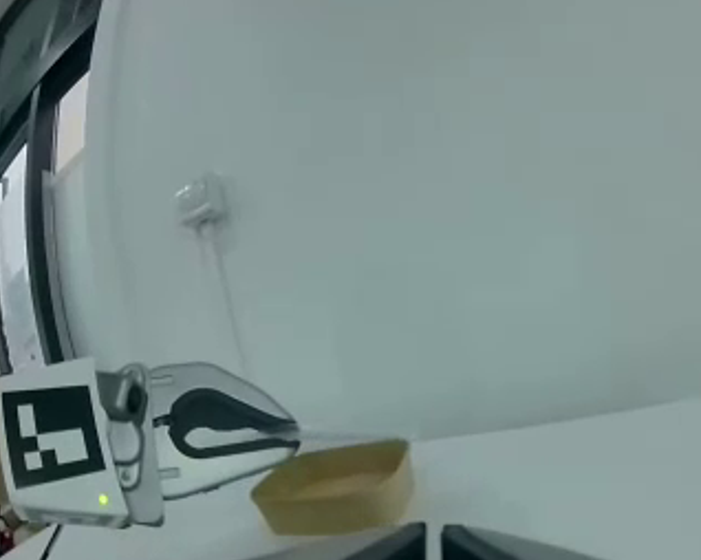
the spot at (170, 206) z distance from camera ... 703 mm
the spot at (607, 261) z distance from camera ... 427 mm
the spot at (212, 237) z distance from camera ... 662 mm
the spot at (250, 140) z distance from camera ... 637 mm
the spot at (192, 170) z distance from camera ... 683 mm
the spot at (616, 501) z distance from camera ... 180 mm
